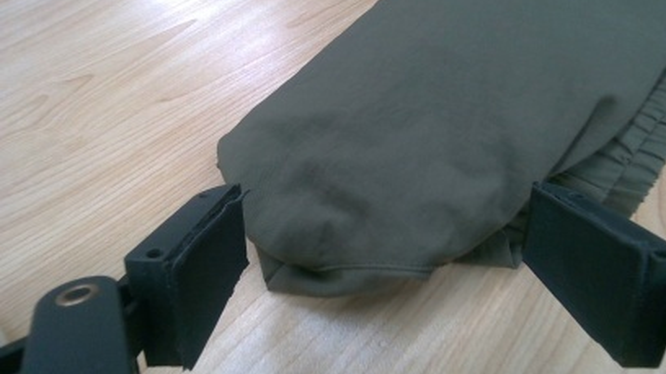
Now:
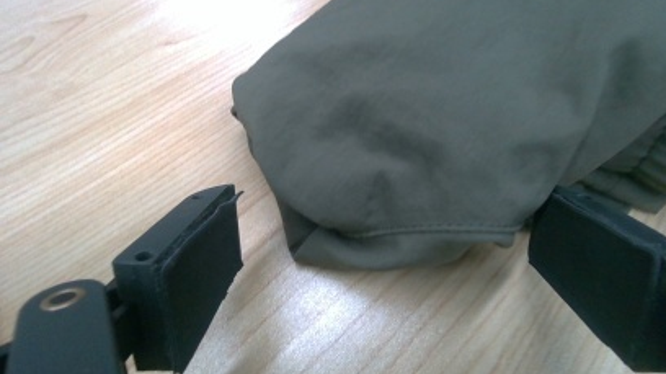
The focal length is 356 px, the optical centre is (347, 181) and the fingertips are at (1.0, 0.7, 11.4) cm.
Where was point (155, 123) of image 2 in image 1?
[153, 172]
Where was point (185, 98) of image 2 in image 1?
[178, 150]
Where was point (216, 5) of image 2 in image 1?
[205, 64]
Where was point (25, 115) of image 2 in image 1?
[42, 166]
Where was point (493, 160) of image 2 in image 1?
[408, 215]
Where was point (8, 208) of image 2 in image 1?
[31, 249]
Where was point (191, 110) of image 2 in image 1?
[183, 161]
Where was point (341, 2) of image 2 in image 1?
[306, 75]
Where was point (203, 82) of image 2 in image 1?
[193, 135]
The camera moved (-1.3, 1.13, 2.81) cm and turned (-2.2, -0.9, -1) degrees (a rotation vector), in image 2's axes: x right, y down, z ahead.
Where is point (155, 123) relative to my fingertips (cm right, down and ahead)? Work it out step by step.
In image 1: (153, 172)
Lens distortion: small
Corrected for the turn = (153, 172) rotated by (2.2, 0.9, 1) degrees = (160, 155)
Shift in y = 155 - 123 = 32 px
Pixels from centre = 155 - 181 = -26 px
Depth = (focal length × move down - pixels from centre × move ahead) / shift = (356 × 1.13 - (-26) × 2.81) / 32 = (402.28 - (-73.06)) / 32 = 475.34 / 32 = 14.9 cm
Right of the camera = (x - centre x) × depth / focal length = (155 - 347) × 14.9 / 356 = -8.0 cm
Down from the camera = (y - centre y) × depth / focal length = (123 - 181) × 14.9 / 356 = -2.4 cm
From the fingertips = (right, down, depth) - fingertips = (-8.0, -2.4, 14.9) - (1.0, 0.7, 11.4) = (-9.0, -3.1, 3.5) cm
Between the fingers? no
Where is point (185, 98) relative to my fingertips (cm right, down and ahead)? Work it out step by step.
In image 1: (178, 150)
Lens distortion: small
Corrected for the turn = (178, 150) rotated by (2.2, 0.9, 1) degrees = (185, 134)
Shift in y = 134 - 98 = 36 px
Pixels from centre = 134 - 181 = -47 px
Depth = (focal length × move down - pixels from centre × move ahead) / shift = (356 × 1.13 - (-47) × 2.81) / 36 = (402.28 - (-132.07)) / 36 = 534.35 / 36 = 14.8 cm
Right of the camera = (x - centre x) × depth / focal length = (185 - 347) × 14.8 / 356 = -6.7 cm
Down from the camera = (y - centre y) × depth / focal length = (98 - 181) × 14.8 / 356 = -3.5 cm
From the fingertips = (right, down, depth) - fingertips = (-6.7, -3.5, 14.8) - (1.0, 0.7, 11.4) = (-7.7, -4.2, 3.4) cm
Between the fingers? no
